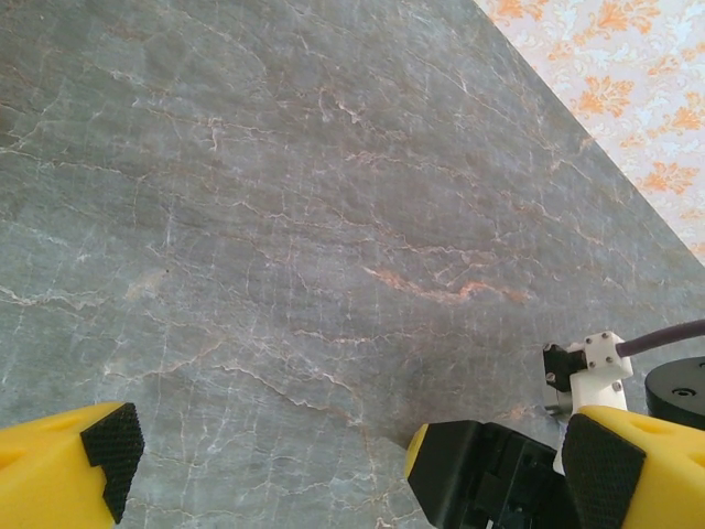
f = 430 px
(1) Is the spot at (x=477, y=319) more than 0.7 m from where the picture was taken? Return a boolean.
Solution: false
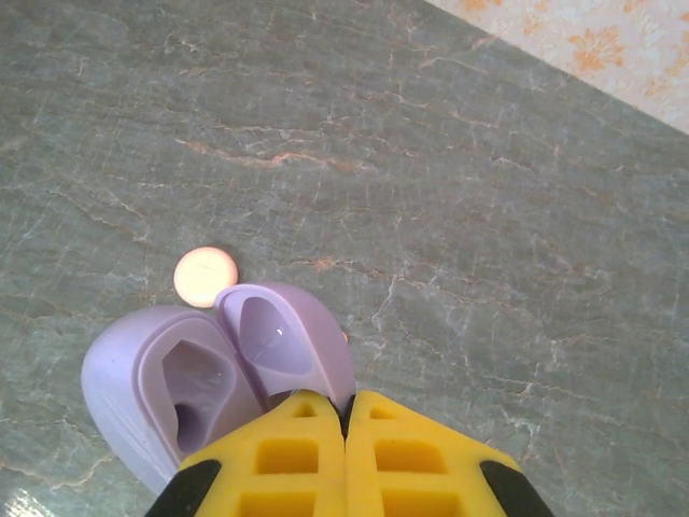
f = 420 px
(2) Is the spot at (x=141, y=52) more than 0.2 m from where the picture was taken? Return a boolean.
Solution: true
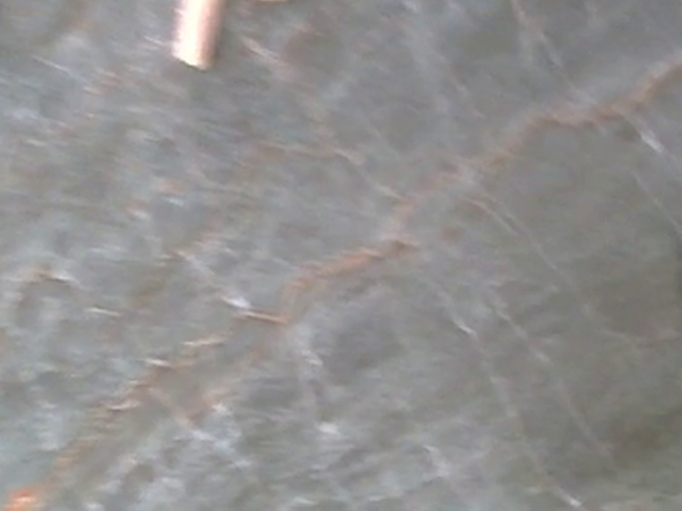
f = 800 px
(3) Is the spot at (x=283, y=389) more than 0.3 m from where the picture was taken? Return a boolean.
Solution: false
